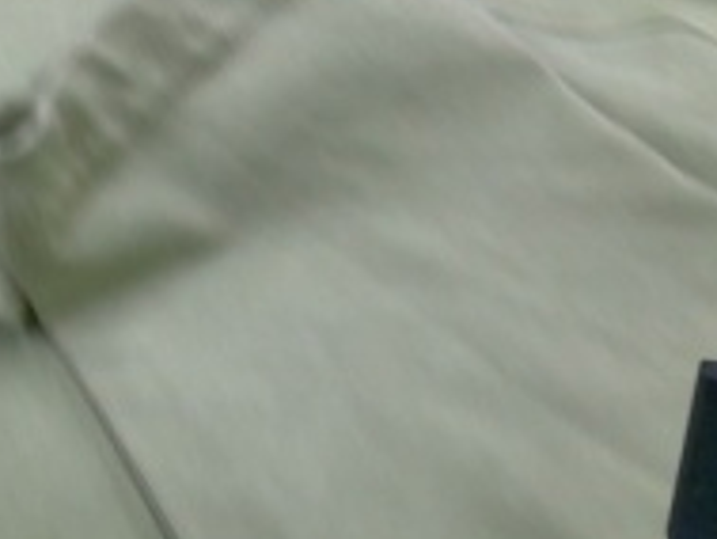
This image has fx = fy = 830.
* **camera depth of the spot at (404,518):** 5.1 inches
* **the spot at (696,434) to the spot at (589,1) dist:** 5.7 inches
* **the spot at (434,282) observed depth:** 6.2 inches
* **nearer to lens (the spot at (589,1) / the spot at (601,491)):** the spot at (601,491)
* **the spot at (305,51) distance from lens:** 6.9 inches
